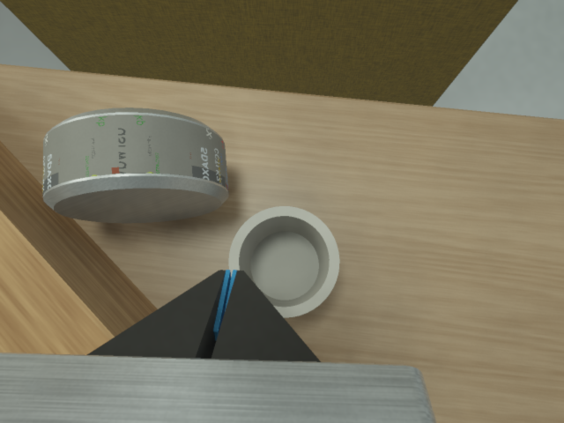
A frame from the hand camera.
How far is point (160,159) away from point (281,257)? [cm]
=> Approximately 9.7 centimeters
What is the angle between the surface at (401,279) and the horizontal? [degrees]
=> Approximately 0 degrees
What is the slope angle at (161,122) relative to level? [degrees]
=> Approximately 30 degrees
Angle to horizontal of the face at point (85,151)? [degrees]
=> Approximately 11 degrees
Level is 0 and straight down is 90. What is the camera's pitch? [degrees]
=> Approximately 79 degrees
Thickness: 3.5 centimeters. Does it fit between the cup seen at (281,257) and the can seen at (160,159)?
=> No
